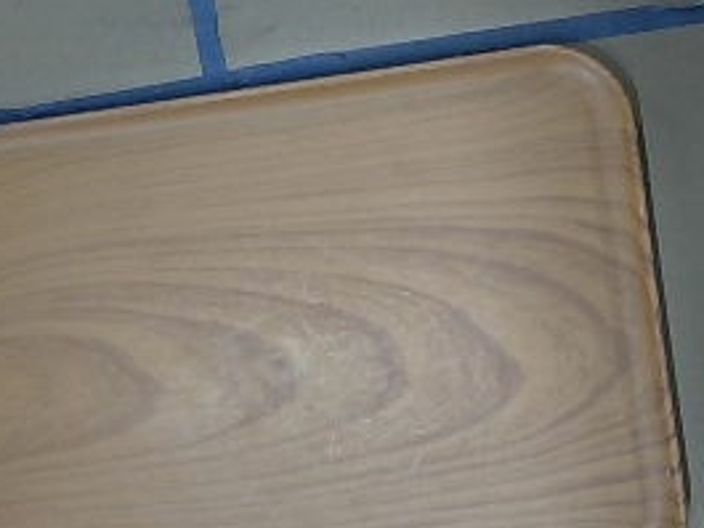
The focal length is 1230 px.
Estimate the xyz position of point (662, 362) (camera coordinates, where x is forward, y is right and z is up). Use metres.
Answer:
(0.479, 0.122, -0.039)

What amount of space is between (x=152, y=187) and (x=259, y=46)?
0.072m

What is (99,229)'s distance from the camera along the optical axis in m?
0.512

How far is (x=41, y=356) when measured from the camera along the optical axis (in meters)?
0.525

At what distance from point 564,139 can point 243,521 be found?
0.681 ft

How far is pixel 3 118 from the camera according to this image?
0.512 meters

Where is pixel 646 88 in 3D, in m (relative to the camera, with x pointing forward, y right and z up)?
(0.469, 0.115, 0.068)

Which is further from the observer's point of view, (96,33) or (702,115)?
(96,33)

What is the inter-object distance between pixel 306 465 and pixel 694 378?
16.2 cm

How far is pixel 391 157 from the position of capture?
1.598 ft

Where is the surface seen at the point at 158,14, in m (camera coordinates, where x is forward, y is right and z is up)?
(0.494, -0.077, 0.100)

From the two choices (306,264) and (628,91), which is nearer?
(628,91)

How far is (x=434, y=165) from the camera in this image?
0.485 metres

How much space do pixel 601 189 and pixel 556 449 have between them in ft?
0.354

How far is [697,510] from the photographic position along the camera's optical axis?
19.54 inches

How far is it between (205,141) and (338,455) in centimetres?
13.9

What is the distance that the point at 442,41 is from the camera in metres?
0.478

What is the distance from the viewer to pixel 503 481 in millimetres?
504

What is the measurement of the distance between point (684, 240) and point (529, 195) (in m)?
0.064

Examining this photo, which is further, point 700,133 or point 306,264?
point 306,264

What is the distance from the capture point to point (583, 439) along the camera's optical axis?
1.627 ft
